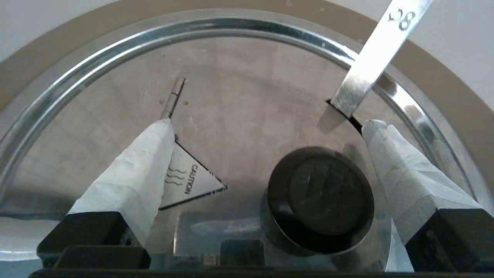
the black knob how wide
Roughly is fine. approximately 4 centimeters
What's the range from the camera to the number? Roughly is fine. approximately 12 centimeters
